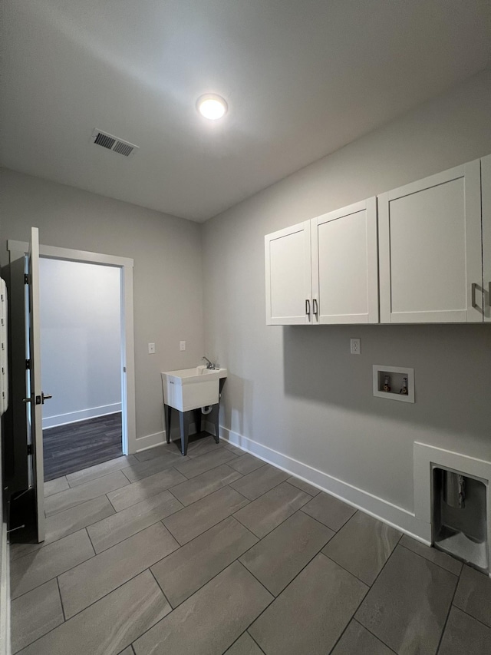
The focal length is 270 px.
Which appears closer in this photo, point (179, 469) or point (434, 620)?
point (434, 620)

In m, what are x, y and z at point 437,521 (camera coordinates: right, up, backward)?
(1.25, -1.26, -1.73)

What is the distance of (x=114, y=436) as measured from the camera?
3.45 m

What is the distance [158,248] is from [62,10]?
2089 mm

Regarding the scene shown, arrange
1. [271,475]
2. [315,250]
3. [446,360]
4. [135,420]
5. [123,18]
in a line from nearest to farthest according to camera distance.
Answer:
1. [123,18]
2. [446,360]
3. [315,250]
4. [271,475]
5. [135,420]

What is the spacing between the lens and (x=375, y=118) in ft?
5.85

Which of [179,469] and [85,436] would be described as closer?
[179,469]

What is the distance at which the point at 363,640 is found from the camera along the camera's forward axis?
3.85ft

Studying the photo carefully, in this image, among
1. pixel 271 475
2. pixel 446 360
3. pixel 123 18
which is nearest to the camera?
pixel 123 18

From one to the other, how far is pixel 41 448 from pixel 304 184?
2774 millimetres

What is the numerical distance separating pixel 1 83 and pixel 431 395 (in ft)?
10.00

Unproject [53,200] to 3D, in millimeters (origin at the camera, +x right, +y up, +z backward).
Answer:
(-1781, 1173, -2471)

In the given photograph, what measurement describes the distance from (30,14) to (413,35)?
174cm

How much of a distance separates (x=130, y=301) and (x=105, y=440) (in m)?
1.81

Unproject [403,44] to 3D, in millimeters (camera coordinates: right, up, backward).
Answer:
(778, 1393, -1315)

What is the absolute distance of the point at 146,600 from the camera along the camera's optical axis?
4.42ft

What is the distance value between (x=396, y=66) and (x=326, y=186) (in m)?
0.80

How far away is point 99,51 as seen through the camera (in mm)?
1322

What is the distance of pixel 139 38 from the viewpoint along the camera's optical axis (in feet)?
4.17

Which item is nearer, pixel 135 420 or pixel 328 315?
pixel 328 315

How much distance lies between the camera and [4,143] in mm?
1921

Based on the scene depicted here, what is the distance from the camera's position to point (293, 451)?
8.14ft

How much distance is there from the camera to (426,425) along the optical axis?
66.7 inches
